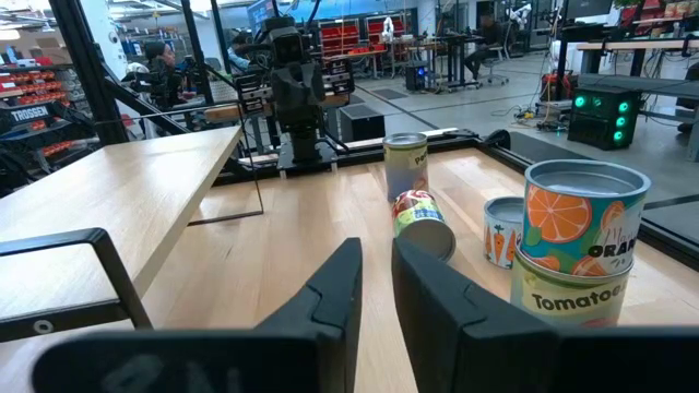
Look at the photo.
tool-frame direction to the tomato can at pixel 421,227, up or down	down
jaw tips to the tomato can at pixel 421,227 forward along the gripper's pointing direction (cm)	24.2
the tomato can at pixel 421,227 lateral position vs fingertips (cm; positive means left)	-6.4
